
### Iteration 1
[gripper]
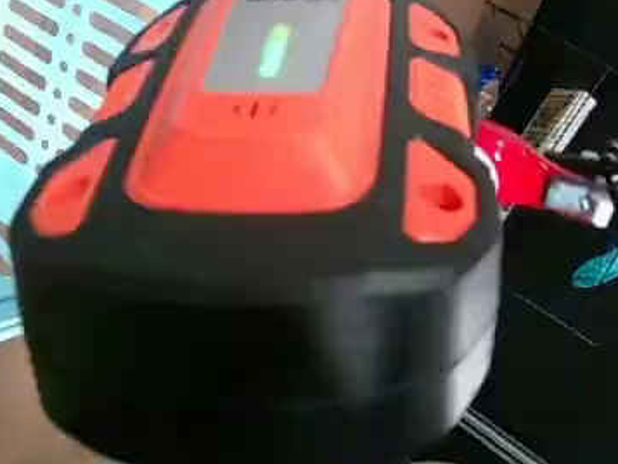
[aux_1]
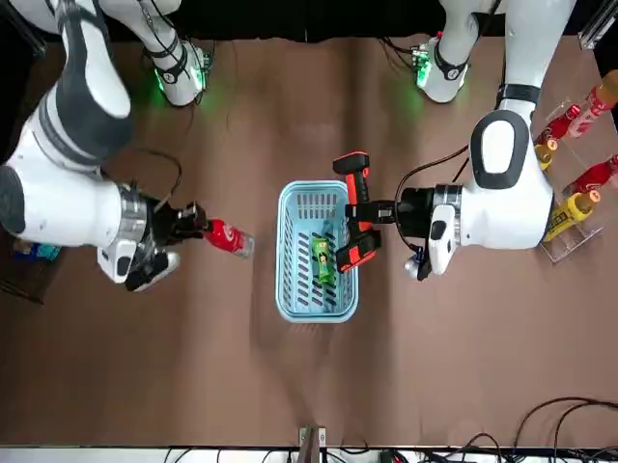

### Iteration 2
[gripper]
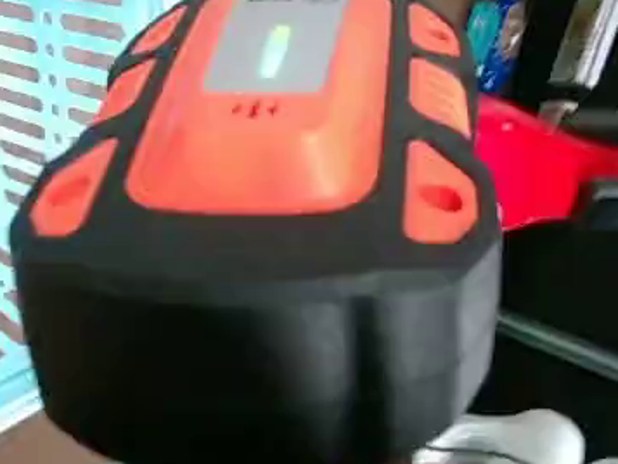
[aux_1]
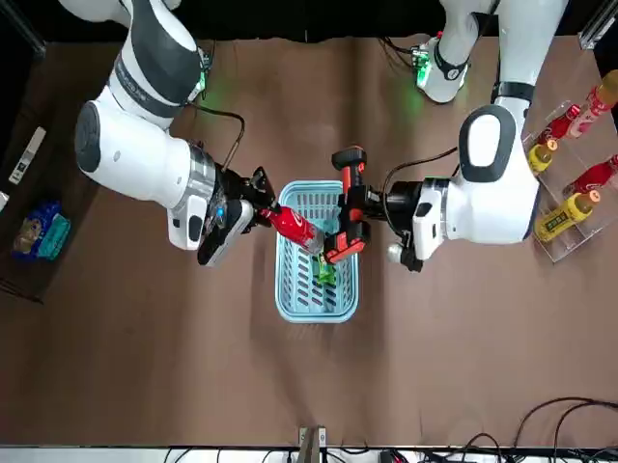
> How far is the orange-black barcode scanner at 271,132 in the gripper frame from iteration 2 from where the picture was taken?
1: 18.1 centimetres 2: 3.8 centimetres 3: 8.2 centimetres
3: 8.2 centimetres
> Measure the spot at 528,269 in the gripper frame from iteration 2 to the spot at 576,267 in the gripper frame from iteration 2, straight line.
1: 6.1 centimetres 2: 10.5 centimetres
2: 10.5 centimetres
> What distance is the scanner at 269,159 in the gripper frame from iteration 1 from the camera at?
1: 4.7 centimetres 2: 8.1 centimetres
2: 8.1 centimetres
